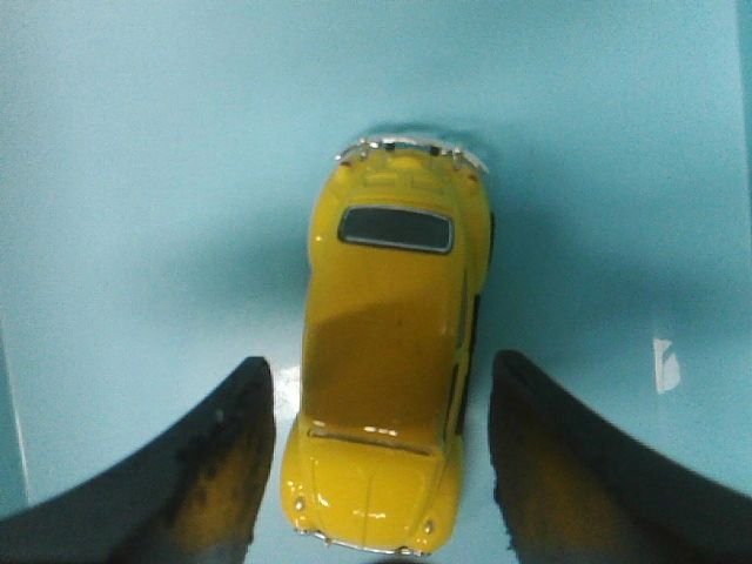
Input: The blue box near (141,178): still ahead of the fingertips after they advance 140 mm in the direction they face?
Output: no
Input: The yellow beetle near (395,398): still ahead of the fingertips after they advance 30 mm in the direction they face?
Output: no
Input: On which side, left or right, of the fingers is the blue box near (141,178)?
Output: left
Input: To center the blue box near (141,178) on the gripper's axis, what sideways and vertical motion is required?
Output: left by 68 mm, up by 34 mm
